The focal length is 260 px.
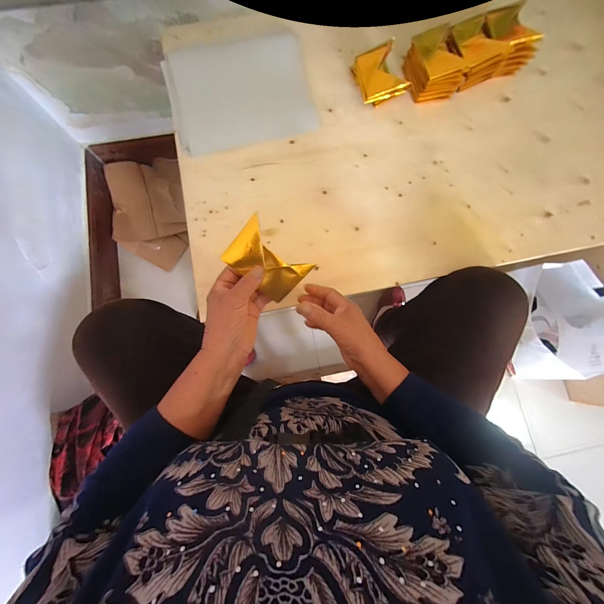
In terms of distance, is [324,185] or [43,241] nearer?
[324,185]

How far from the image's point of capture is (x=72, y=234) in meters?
0.729

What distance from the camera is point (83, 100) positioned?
0.710 m

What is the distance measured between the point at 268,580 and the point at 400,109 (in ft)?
2.268

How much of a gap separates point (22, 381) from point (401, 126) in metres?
0.886

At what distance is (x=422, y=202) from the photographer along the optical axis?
1.594ft

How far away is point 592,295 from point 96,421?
4.050ft

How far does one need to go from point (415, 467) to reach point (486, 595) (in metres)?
0.072

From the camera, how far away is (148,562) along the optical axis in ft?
0.530

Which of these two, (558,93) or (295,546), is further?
(558,93)

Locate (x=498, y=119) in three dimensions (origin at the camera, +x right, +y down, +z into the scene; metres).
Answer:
(0.399, -0.369, 0.529)

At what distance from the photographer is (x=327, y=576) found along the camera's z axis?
0.477 feet

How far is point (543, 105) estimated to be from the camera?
543 millimetres

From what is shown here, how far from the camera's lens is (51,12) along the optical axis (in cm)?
53.6

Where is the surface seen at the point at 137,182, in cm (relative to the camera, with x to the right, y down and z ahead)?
(-55.9, -40.8, 88.8)

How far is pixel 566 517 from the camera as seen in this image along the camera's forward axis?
0.210 m

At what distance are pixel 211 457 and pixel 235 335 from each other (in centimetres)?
12.1

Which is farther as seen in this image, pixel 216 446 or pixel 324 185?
pixel 324 185

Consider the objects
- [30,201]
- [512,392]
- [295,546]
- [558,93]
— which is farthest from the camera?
[512,392]

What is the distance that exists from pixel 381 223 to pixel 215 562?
48.4cm

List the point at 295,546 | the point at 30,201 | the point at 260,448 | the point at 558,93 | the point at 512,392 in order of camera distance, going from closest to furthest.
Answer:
the point at 295,546 < the point at 260,448 < the point at 558,93 < the point at 30,201 < the point at 512,392

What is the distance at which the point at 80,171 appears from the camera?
796 mm

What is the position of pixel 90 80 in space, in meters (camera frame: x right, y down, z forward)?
(-0.545, -0.571, 0.673)
